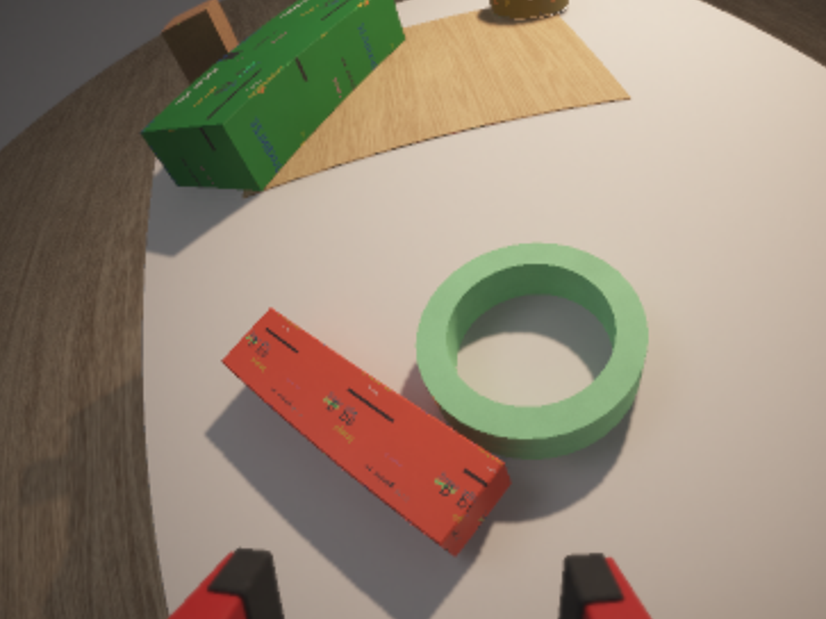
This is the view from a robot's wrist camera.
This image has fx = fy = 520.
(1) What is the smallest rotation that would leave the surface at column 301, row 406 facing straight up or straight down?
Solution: ~0 deg
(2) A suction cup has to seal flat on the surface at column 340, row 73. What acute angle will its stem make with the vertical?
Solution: ~90 deg
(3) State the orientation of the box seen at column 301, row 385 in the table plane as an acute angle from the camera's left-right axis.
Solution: ~41 deg
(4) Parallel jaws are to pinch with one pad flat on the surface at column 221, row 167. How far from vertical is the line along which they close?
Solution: ~90 deg
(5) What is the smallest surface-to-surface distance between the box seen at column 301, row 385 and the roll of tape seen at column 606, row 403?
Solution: ~0.005 m
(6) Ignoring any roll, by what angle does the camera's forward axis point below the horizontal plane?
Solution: ~50 deg
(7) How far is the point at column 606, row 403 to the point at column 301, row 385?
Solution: ~0.135 m
